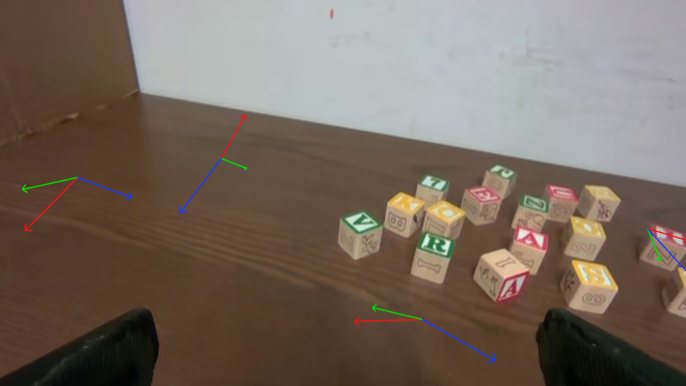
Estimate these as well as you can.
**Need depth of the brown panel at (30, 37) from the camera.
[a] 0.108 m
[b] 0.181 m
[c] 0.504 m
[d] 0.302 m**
[c] 0.504 m

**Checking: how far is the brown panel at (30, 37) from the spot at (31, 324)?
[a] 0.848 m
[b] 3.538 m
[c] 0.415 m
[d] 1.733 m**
[c] 0.415 m

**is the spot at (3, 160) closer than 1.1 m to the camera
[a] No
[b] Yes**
[b] Yes

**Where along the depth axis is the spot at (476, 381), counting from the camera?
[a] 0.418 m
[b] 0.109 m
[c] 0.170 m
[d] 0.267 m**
[d] 0.267 m

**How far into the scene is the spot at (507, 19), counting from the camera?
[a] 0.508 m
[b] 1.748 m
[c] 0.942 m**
[a] 0.508 m

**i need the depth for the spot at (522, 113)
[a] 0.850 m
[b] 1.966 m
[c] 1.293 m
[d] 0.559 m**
[d] 0.559 m

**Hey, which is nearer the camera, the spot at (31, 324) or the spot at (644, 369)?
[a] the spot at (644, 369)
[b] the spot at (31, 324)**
[a] the spot at (644, 369)

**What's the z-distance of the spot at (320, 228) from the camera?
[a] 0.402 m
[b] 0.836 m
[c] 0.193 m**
[a] 0.402 m

